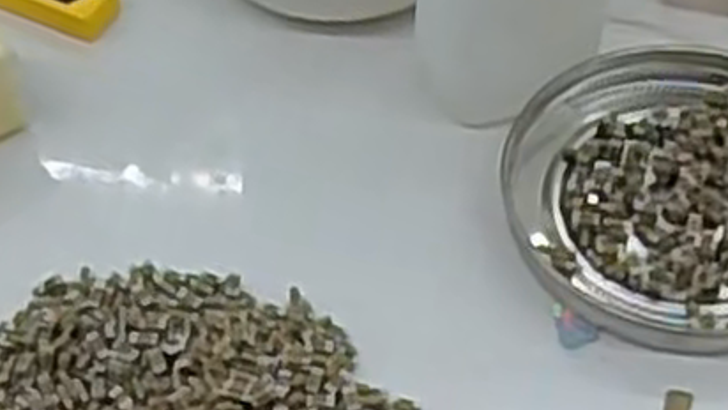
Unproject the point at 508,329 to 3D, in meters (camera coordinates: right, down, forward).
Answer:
(0.030, 0.026, 0.278)

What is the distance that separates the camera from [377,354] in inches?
10.80

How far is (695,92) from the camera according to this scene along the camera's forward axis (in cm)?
31.4

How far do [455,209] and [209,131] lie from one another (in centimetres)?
6.4

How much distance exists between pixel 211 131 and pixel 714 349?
0.127m

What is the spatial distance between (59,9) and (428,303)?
4.79 inches

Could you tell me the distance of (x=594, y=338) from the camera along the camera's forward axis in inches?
10.87

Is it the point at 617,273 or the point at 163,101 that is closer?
the point at 617,273

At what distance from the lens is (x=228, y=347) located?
273 millimetres

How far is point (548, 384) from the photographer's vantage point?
27.0 cm

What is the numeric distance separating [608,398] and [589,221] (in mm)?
42

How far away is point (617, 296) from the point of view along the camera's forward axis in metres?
0.281

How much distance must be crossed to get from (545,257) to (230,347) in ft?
0.230

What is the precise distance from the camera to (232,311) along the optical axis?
279 millimetres

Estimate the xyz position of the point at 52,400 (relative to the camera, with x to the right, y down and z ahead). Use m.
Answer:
(-0.063, 0.039, 0.264)

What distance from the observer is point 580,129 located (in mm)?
306

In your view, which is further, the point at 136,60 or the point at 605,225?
the point at 136,60

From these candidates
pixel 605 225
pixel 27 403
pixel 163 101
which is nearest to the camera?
pixel 27 403

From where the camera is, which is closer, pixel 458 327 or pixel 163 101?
pixel 458 327

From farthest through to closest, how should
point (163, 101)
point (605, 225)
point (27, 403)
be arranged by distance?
1. point (163, 101)
2. point (605, 225)
3. point (27, 403)

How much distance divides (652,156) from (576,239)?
0.096 feet

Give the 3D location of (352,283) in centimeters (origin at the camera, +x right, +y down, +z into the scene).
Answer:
(-0.3, 1.7, 28.6)

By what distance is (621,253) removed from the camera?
0.937 ft
